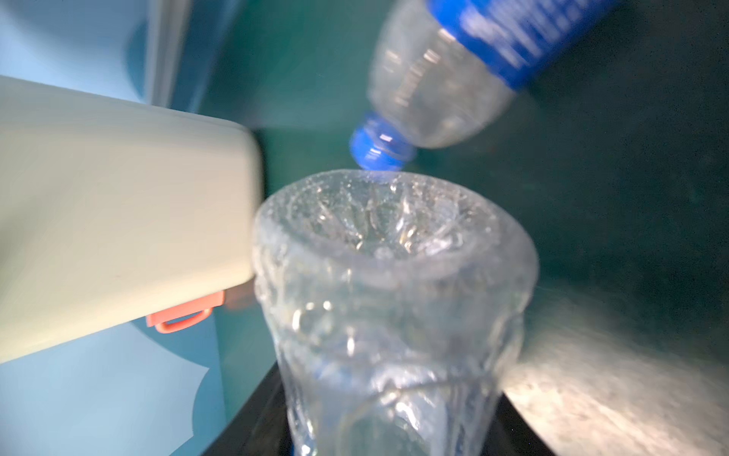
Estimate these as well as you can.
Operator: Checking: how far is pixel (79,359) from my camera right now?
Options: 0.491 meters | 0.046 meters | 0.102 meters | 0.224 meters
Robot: 0.491 meters
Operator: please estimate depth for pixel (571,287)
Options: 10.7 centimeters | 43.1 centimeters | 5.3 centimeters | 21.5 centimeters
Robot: 10.7 centimeters
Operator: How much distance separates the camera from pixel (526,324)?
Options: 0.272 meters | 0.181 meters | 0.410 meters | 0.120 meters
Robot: 0.120 meters
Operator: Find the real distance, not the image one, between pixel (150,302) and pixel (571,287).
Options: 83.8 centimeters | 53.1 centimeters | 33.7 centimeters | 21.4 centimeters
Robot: 33.7 centimeters
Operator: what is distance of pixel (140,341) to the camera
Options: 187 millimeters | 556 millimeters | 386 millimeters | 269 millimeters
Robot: 556 millimeters
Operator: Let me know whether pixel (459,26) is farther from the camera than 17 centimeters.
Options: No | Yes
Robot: No
